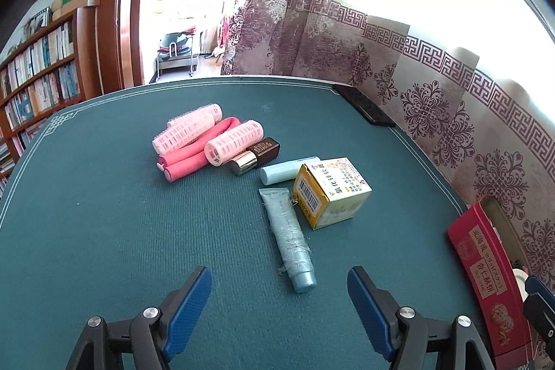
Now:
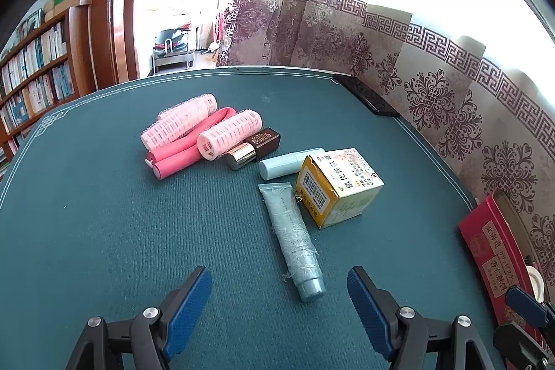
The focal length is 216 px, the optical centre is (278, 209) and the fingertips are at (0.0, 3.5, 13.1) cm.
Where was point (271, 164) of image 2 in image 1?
[271, 170]
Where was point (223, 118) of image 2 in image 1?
[228, 128]
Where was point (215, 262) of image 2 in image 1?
[219, 256]
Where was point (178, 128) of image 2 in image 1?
[187, 135]
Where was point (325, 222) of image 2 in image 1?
[317, 223]
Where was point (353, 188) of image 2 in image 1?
[343, 193]
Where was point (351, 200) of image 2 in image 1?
[340, 204]
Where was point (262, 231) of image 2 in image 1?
[262, 230]
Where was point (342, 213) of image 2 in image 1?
[333, 216]
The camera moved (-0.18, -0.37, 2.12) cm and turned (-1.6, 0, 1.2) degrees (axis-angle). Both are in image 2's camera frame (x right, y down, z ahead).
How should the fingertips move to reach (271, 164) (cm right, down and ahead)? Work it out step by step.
In image 1: (271, 170)
Lens distortion: small
Without the rotation = (271, 170) rotated by (1.6, 0, -1.2) degrees = (270, 164)
Disparity in x = 270 − 271 = -1 px, too small to triangulate
Depth ≈ 18.9 cm
Right of the camera = (x − centre x) × depth ÷ focal length = (271 − 278) × 18.9 ÷ 216 = -0.6 cm
Down from the camera = (y − centre y) × depth ÷ focal length = (164 − 209) × 18.9 ÷ 216 = -3.9 cm
Offset = (right, down, depth) − fingertips = (-0.6, -3.9, 18.9) − (0.0, 3.5, 13.1) = (-0.6, -7.4, 5.8) cm
Would closing now pinch that exact spot? no
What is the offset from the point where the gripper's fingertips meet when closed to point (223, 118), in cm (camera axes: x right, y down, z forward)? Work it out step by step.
In image 1: (228, 128)
Lens distortion: small
Without the rotation = (228, 128) rotated by (1.6, 0, -1.2) degrees = (226, 122)
Disparity in y = 122 − 118 = 4 px, too small to triangulate
Depth ≈ 22.2 cm
Right of the camera ≈ -6.2 cm
Down from the camera ≈ -10.2 cm
Offset = (right, down, depth) − fingertips = (-6.2, -10.2, 22.2) − (0.0, 3.5, 13.1) = (-6.2, -13.7, 9.1) cm
Would closing now pinch that exact spot? no
